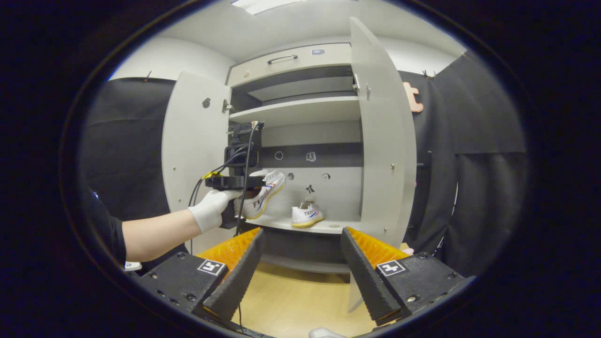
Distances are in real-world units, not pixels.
measured distance the spot at x=259, y=85 to the spot at x=373, y=150: 53.5 cm
the spot at x=373, y=150 compared to the spot at x=409, y=149, nearer: the spot at x=409, y=149
measured distance the spot at x=205, y=162 to the spot at x=334, y=211: 60.3 cm
the spot at x=381, y=69 distance from the spot at x=409, y=149: 13.7 cm
